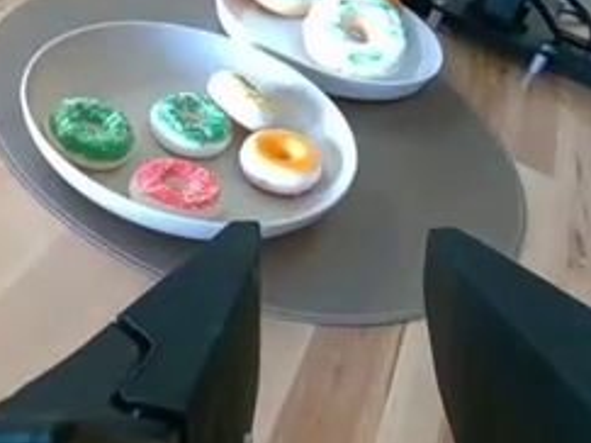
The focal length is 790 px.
**Would the red-iced donut at pixel x=176, y=186 have to move leftward in the picture to reach its centre?
(A) no
(B) yes**
A

**Numbering the items starting from the image's left edge, which gets number 1, the orange-iced donut at pixel x=278, y=156 or the red-iced donut at pixel x=176, y=186?
(A) the orange-iced donut
(B) the red-iced donut**
B

**If the orange-iced donut at pixel x=278, y=156 is handed over to where the green-iced donut at pixel x=91, y=125 sits, which way does it travel in the image, left or right?
(A) right
(B) left**
B

